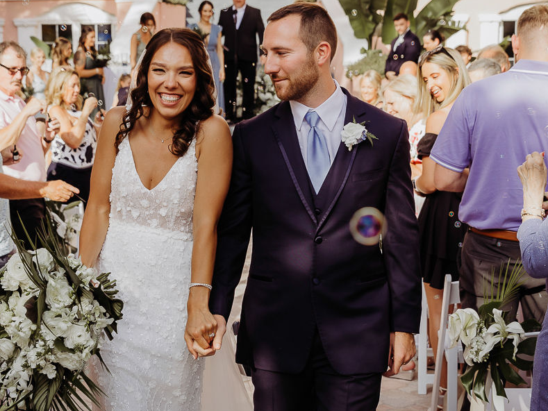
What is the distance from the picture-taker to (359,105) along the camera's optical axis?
9.39ft

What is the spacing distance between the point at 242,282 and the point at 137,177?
5.20 meters

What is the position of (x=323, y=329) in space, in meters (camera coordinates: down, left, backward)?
(0.50, -0.20, -2.73)

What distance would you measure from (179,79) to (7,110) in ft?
12.1

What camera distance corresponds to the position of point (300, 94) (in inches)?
109

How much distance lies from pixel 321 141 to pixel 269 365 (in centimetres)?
94

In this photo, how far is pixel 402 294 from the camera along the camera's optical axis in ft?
9.06

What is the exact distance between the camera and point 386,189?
2795 millimetres

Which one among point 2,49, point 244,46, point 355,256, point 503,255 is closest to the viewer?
point 355,256

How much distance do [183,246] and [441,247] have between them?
7.81ft

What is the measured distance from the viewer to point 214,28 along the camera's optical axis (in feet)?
43.9

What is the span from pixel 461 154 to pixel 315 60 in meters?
1.52

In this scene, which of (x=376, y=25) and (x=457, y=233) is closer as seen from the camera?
(x=457, y=233)

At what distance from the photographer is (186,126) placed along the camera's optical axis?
3.05m

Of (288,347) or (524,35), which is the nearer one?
(288,347)

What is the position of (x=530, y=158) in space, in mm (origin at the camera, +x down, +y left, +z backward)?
(-195, -1065, -2867)

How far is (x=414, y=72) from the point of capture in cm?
1005

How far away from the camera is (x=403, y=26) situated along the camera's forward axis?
12.9 m

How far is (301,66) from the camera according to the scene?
107 inches

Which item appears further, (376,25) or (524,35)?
(376,25)

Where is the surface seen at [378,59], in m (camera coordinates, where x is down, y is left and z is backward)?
(-3.20, -2.29, -14.95)

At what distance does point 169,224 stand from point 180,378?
2.28 ft

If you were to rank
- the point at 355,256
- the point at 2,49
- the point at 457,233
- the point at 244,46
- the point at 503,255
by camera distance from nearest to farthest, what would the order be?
1. the point at 355,256
2. the point at 503,255
3. the point at 457,233
4. the point at 2,49
5. the point at 244,46
